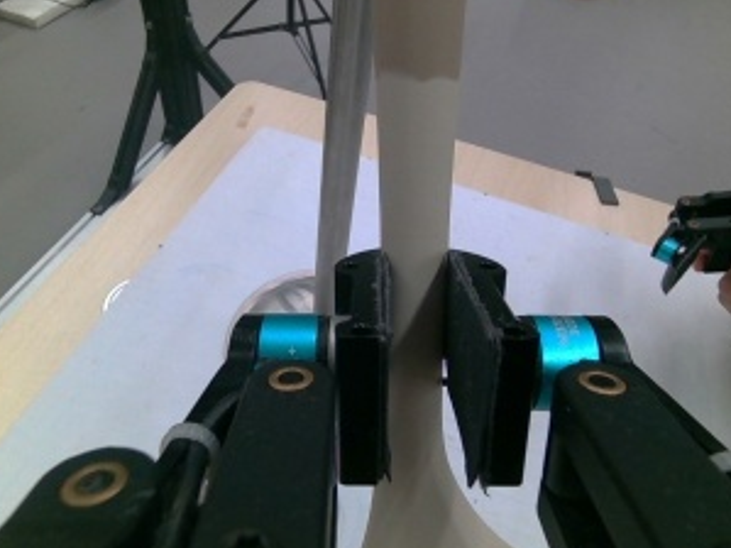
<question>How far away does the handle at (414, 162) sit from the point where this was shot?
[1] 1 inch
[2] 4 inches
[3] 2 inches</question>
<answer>[2] 4 inches</answer>
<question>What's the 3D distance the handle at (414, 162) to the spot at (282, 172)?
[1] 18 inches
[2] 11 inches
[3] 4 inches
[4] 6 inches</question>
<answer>[1] 18 inches</answer>
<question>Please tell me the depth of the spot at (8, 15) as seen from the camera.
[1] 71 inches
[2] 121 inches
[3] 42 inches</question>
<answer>[1] 71 inches</answer>
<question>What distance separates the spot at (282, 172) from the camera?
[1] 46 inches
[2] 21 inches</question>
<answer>[2] 21 inches</answer>
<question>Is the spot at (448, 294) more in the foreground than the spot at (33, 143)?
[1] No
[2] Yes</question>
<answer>[2] Yes</answer>
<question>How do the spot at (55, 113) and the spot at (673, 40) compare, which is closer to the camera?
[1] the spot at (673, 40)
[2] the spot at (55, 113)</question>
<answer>[2] the spot at (55, 113)</answer>
